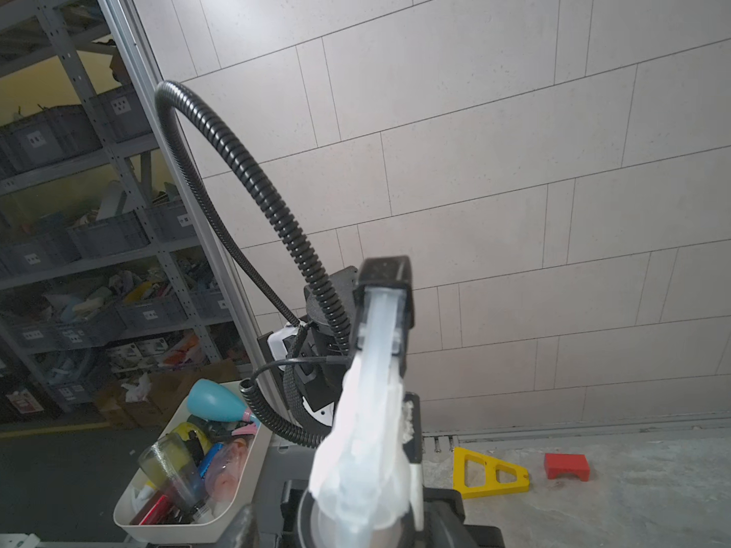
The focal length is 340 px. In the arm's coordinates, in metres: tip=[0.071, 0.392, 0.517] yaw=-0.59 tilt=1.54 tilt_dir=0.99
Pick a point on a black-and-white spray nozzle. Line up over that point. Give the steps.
Black-and-white spray nozzle: at (365, 422)
Spot straight below the gripper: (344, 519)
Offset right in the image ≈ 0.013 m
Offset up in the image ≈ -0.001 m
Image right, in the arm's axes = (cos(yaw), sin(yaw)) = (cos(-0.59), sin(-0.59)) = (0.831, -0.556)
Image up, in the arm's axes = (-sin(yaw), cos(yaw)) = (0.556, 0.831)
Move = offset right · image right + offset up · image up = 0.013 · (0.831, -0.556) + (-0.001) · (0.556, 0.831) = (0.010, -0.008) m
New position = tip + move = (0.071, 0.392) + (0.010, -0.008) = (0.081, 0.384) m
Distance to move = √(0.010² + (-0.008)²) = 0.013 m
Lined up already (within 0.02 m)? 0.013 < 0.02, so yes
